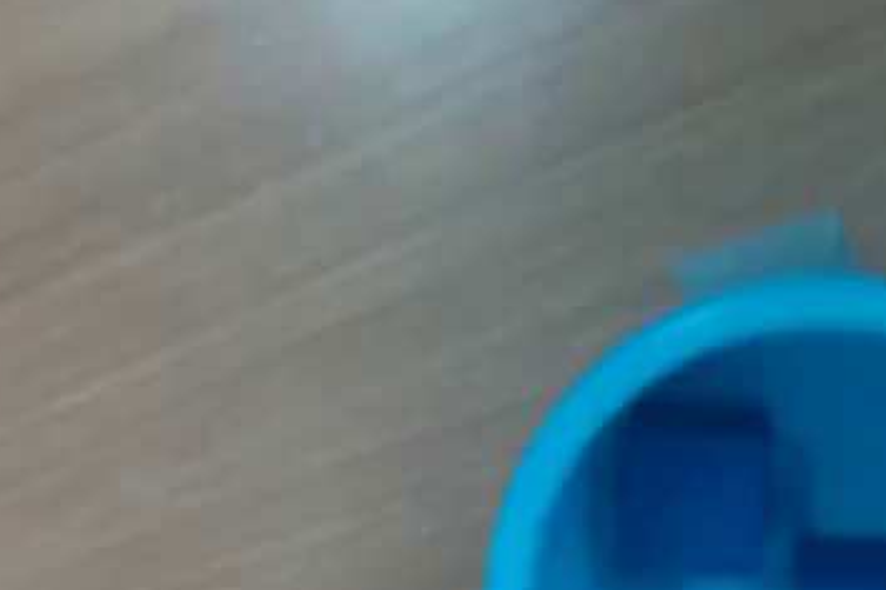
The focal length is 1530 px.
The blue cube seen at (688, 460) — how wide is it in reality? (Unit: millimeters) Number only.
28
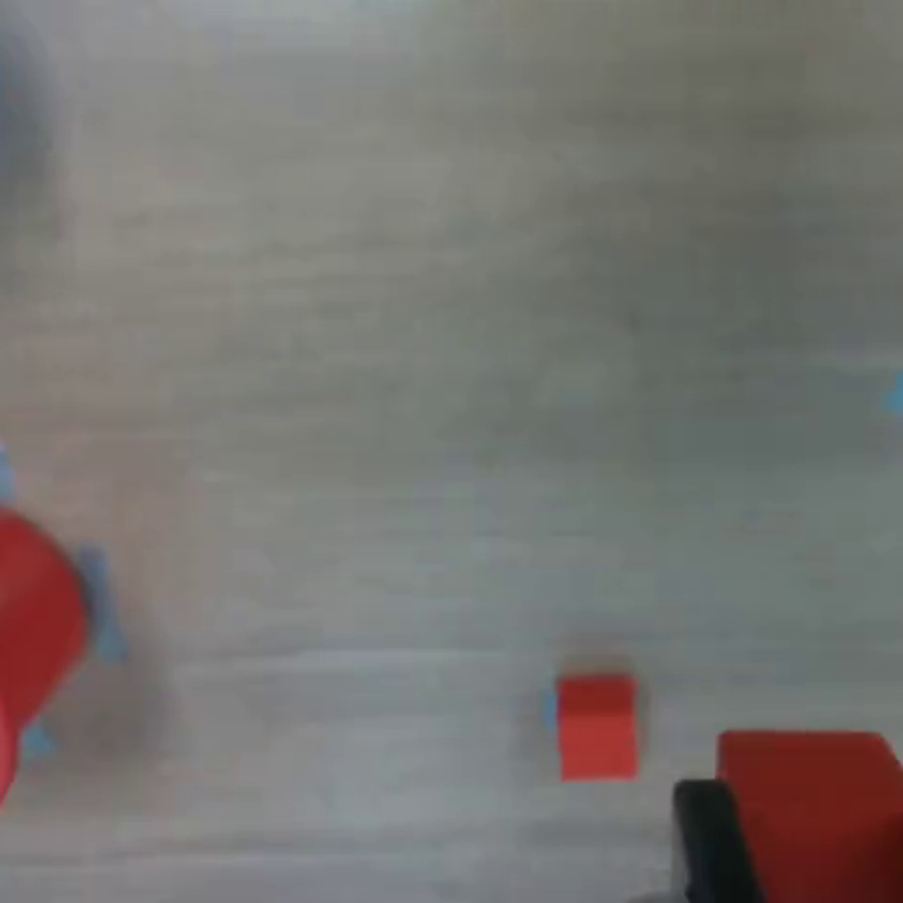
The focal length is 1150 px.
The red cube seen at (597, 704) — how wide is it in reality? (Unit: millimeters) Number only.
25
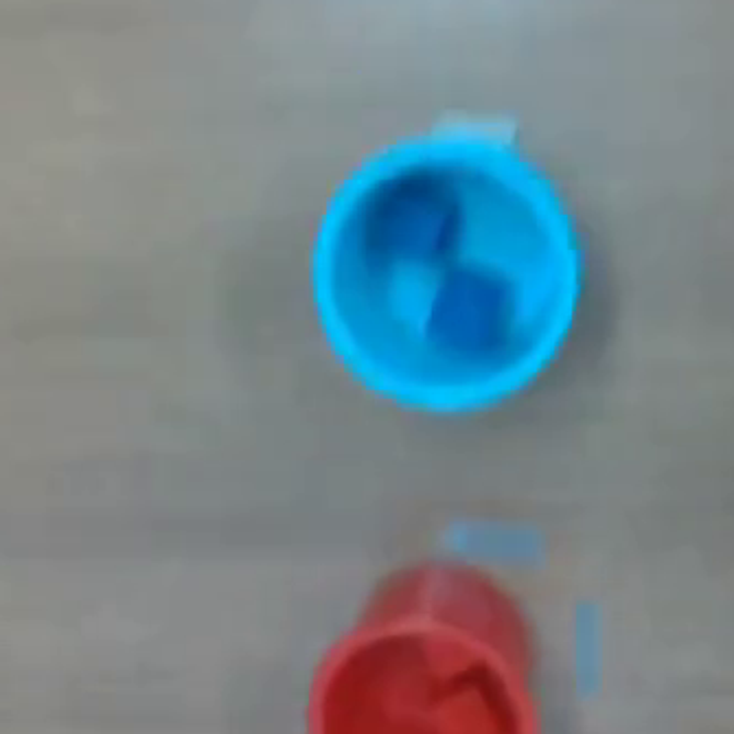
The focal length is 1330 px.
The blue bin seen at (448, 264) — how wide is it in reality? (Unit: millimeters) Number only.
101
